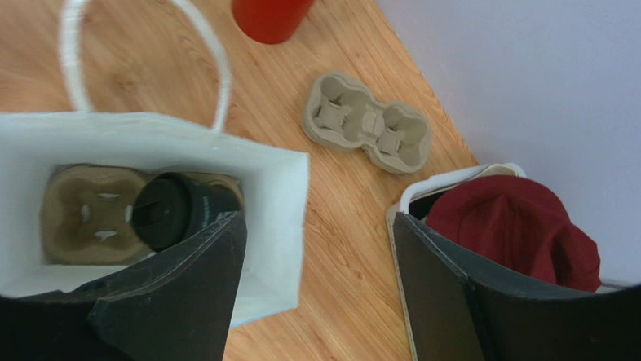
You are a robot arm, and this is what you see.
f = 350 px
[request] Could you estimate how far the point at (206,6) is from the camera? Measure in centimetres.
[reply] Approx. 50 cm.
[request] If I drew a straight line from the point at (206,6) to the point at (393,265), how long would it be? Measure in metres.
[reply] Approx. 0.50 m.
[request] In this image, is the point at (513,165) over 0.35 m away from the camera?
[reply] Yes.
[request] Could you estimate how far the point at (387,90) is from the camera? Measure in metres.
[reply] Approx. 0.62 m.
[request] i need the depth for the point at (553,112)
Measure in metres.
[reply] Approx. 0.51 m.
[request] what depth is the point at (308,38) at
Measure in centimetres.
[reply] Approx. 56 cm.
